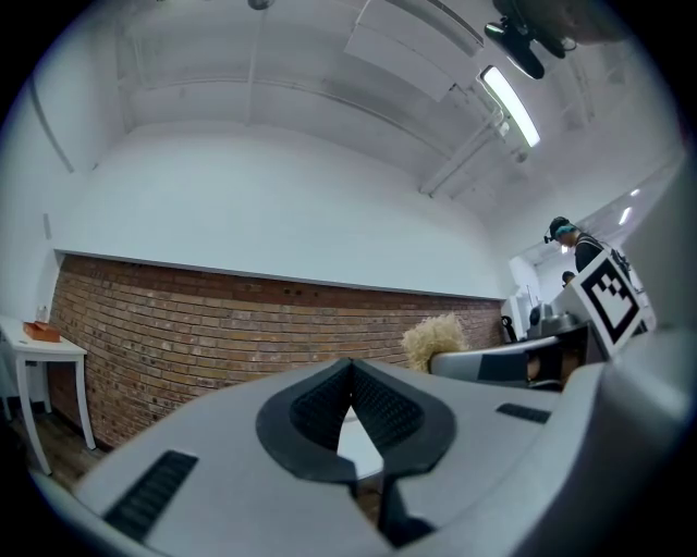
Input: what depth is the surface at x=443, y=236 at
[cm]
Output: Approx. 180.0 cm
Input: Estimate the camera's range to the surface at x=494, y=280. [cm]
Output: Approx. 211.5 cm
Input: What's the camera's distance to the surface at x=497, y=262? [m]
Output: Approx. 2.393 m
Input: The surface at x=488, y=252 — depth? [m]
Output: Approx. 2.329 m
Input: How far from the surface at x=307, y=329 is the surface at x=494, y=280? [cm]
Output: Approx. 282.6 cm
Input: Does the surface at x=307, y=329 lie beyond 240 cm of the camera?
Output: No
